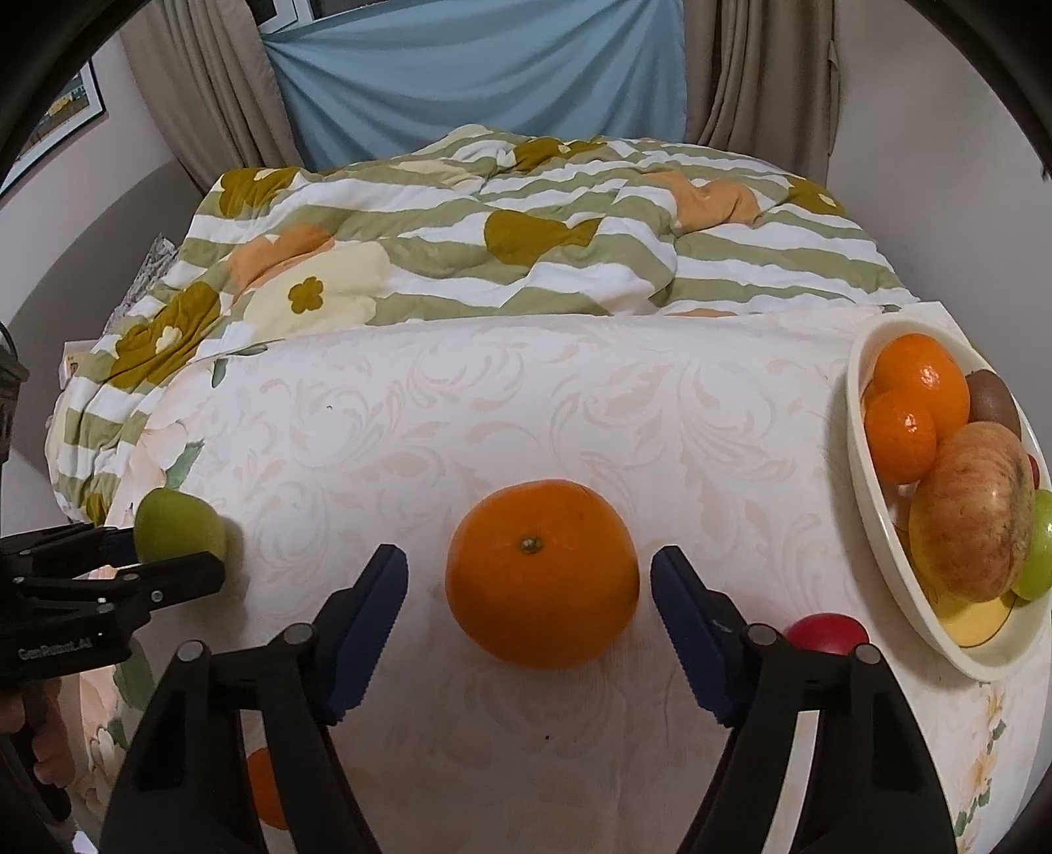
| the large orange located at <543, 582> - width | 0.054 meters |
| est. distance the quilt located at <526, 237> to the cream bowl located at <862, 487> | 0.532 meters |
| deeper of the matt tablecloth located at <526, 408> and the cream bowl located at <862, 487> | the matt tablecloth |
